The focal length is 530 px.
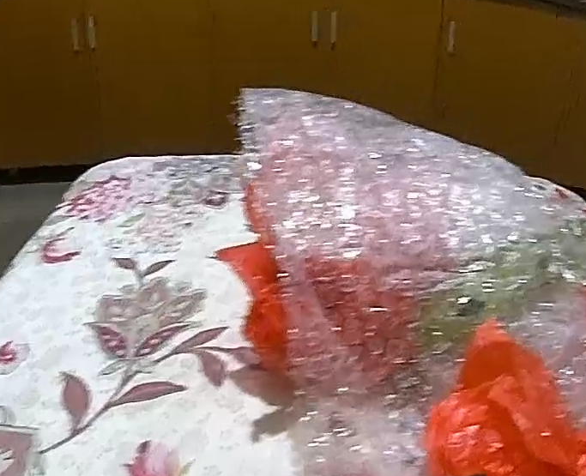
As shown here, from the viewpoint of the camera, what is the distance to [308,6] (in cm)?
153.4

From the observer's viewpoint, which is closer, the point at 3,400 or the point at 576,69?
the point at 3,400

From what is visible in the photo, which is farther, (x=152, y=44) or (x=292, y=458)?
(x=152, y=44)

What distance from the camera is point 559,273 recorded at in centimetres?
23.6

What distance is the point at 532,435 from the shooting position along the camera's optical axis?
177 millimetres

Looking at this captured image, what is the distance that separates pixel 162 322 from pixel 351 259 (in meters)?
0.134

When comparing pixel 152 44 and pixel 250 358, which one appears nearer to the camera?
pixel 250 358

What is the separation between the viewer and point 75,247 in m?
0.387

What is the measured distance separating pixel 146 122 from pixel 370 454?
1618 millimetres

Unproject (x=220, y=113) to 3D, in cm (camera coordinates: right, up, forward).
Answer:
(-22.6, 41.2, 168.5)

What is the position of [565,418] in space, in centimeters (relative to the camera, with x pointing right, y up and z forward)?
(11.1, -6.6, 18.2)

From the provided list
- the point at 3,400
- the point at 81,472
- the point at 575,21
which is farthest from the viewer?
the point at 575,21

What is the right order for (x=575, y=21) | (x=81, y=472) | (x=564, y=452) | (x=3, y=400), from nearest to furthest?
(x=564, y=452), (x=81, y=472), (x=3, y=400), (x=575, y=21)

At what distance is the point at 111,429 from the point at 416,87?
5.330 ft

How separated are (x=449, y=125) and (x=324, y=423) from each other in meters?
1.641

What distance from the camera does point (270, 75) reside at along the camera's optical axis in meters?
1.632

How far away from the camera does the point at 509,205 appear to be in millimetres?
273

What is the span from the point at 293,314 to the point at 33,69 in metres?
1.711

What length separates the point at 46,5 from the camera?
1.468 meters

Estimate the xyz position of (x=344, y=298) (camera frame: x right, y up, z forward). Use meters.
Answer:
(0.023, -0.026, 0.230)

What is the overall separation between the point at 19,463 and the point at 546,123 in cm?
190.3

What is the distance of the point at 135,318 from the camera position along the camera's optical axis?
310mm

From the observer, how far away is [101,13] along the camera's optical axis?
4.924ft
